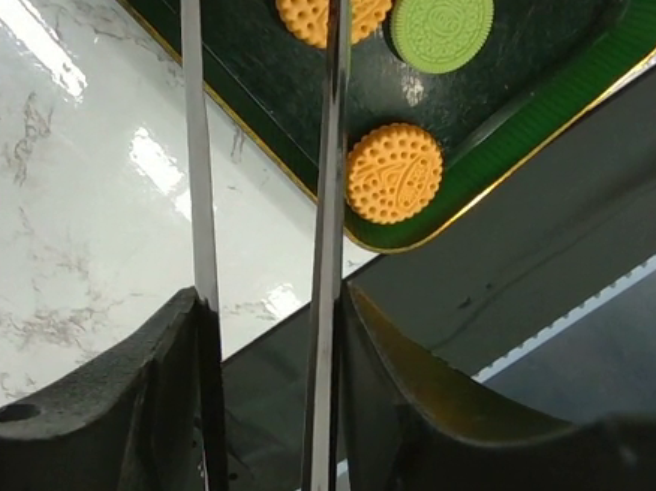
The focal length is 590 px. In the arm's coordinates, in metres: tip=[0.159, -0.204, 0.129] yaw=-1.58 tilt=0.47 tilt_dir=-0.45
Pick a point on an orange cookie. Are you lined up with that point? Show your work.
Orange cookie: at (393, 169)
Going straight down, the gripper lands at: (211, 141)
Gap right in the image ≈ 0.080 m
Gap up in the image ≈ -0.015 m
Image right, in the arm's axes = (cos(yaw), sin(yaw)) = (cos(-1.58), sin(-1.58)) = (-0.009, -1.000)
Image up, in the arm's axes = (-sin(yaw), cos(yaw)) = (1.000, -0.009)
Move = gap right * image right + gap up * image up = 0.080 * (-0.009, -1.000) + (-0.015) * (1.000, -0.009) = (-0.016, -0.080) m
New position = tip + move = (0.159, -0.204) + (-0.016, -0.080) = (0.143, -0.284) m
Distance to move = sqrt((-0.016)^2 + (-0.080)^2) = 0.082 m
Lined up (within 0.02 m)? 0.082 >= 0.02, so no
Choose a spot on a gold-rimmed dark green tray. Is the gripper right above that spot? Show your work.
Gold-rimmed dark green tray: at (589, 8)
Going straight down, the gripper lands at: (211, 141)
Gap right in the image ≈ 0.174 m
Gap up in the image ≈ 0.052 m
Image right, in the arm's axes = (cos(yaw), sin(yaw)) = (cos(-1.58), sin(-1.58)) = (-0.009, -1.000)
Image up, in the arm's axes = (-sin(yaw), cos(yaw)) = (1.000, -0.009)
Move = gap right * image right + gap up * image up = 0.174 * (-0.009, -1.000) + 0.052 * (1.000, -0.009) = (0.050, -0.174) m
New position = tip + move = (0.159, -0.204) + (0.050, -0.174) = (0.209, -0.378) m
Distance to move = sqrt(0.050^2 + (-0.174)^2) = 0.181 m
Lined up (within 0.02 m)? 0.181 >= 0.02, so no
